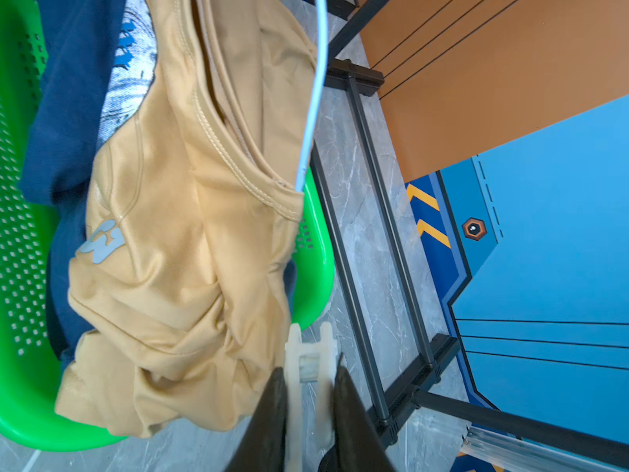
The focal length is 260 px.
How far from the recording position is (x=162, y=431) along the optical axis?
0.836ft

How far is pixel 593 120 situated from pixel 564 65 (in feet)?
0.301

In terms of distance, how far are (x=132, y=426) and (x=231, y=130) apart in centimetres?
16.8

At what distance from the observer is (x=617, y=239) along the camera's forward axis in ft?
1.389

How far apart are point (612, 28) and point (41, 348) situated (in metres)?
0.723

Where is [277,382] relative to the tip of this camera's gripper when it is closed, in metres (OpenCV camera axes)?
(-0.011, -0.006, -0.012)

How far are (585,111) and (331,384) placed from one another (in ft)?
1.879

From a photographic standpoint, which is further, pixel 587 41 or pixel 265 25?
pixel 587 41

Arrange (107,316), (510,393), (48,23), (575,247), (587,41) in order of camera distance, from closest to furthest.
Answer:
(107,316), (48,23), (587,41), (575,247), (510,393)

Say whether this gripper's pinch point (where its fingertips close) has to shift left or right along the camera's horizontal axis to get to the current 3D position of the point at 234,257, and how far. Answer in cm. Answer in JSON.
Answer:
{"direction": "left", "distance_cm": 5.1}

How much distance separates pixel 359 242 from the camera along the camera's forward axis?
48.9 cm

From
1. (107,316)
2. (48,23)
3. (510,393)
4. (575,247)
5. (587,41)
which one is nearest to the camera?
(107,316)

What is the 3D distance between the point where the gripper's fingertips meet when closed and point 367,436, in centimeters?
3.4

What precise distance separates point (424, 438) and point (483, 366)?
226 millimetres

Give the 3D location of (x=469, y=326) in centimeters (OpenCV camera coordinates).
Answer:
(35.7, 19.3, 61.9)

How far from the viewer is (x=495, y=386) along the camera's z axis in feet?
1.996

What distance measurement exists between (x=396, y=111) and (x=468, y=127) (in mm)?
165

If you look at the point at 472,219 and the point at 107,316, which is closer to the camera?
the point at 107,316

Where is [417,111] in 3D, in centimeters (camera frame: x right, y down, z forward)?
(22.9, -26.0, 59.0)

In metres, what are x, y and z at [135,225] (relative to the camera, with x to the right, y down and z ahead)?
(-0.106, -0.006, 0.153)

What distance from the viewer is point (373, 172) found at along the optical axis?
1.687 feet

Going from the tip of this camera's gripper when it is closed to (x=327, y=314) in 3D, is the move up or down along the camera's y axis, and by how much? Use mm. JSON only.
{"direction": "down", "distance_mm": 64}

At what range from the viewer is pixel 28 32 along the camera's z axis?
0.235 m

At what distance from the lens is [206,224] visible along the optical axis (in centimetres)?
17.5

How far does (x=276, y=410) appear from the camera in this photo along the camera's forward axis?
0.074 metres

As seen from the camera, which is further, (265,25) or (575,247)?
(575,247)

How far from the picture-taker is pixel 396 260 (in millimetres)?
518
